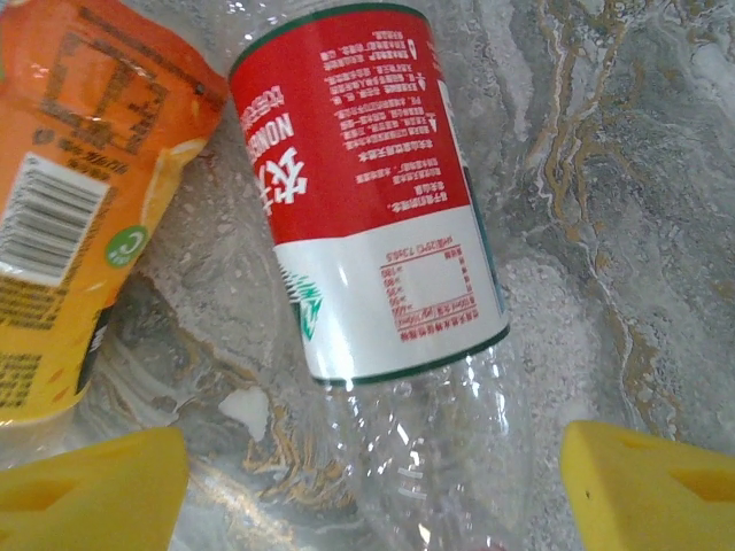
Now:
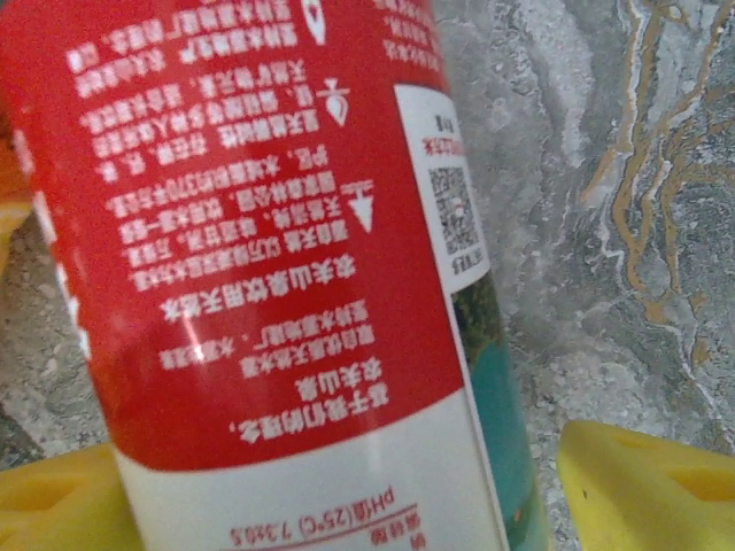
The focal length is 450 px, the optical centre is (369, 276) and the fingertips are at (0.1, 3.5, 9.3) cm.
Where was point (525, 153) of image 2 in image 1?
[491, 132]
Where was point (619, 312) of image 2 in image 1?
[549, 233]
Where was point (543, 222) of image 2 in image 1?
[502, 174]
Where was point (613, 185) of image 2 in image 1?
[546, 153]
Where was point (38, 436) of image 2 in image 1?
[174, 304]
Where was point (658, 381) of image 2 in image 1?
[574, 278]
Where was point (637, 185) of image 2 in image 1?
[560, 153]
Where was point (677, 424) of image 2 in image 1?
[586, 307]
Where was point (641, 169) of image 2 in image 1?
[562, 144]
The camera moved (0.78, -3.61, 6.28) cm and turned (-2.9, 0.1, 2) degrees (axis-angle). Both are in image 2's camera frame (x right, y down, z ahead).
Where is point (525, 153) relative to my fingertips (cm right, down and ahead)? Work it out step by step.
Same point in image 1: (491, 132)
Lens distortion: small
With the camera's turn undone = (491, 132) rotated by (2.9, -0.1, -2) degrees = (487, 102)
Parallax in y = 102 − 153 = -51 px
Pixels from centre = 102 − 276 = -174 px
Depth = (focal length × move down − pixels from centre × move ahead) ÷ parallax = (450 × (-3.61) − (-174) × 6.28) ÷ (-51) = (-1624.5 − (-1092.72)) ÷ (-51) = -531.78 ÷ (-51) = 10.4 cm
Right of the camera = (x − centre x) × depth ÷ focal length = (525 − 369) × 10.4 ÷ 450 = 3.6 cm
Down from the camera = (y − centre y) × depth ÷ focal length = (153 − 276) × 10.4 ÷ 450 = -2.8 cm
From the fingertips = (right, down, depth) − fingertips = (3.6, -2.8, 10.4) − (0.1, 3.5, 9.3) = (3.5, -6.3, 1.1) cm
Would closing now pinch that exact spot? no
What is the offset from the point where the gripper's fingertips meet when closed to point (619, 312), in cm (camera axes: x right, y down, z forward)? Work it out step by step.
Same point in image 1: (549, 233)
Lens distortion: small
With the camera's turn undone = (549, 233) rotated by (2.9, -0.1, -2) degrees = (547, 204)
Parallax in y = 204 − 312 = -108 px
Pixels from centre = 204 − 276 = -72 px
Depth = (focal length × move down − pixels from centre × move ahead) ÷ parallax = (450 × (-3.61) − (-72) × 6.28) ÷ (-108) = (-1624.5 − (-452.16)) ÷ (-108) = -1172.34 ÷ (-108) = 10.9 cm
Right of the camera = (x − centre x) × depth ÷ focal length = (619 − 369) × 10.9 ÷ 450 = 6.1 cm
Down from the camera = (y − centre y) × depth ÷ focal length = (312 − 276) × 10.9 ÷ 450 = 0.9 cm
From the fingertips = (right, down, depth) − fingertips = (6.1, 0.9, 10.9) − (0.1, 3.5, 9.3) = (6.0, -2.6, 1.6) cm
Would closing now pinch that exact spot? no
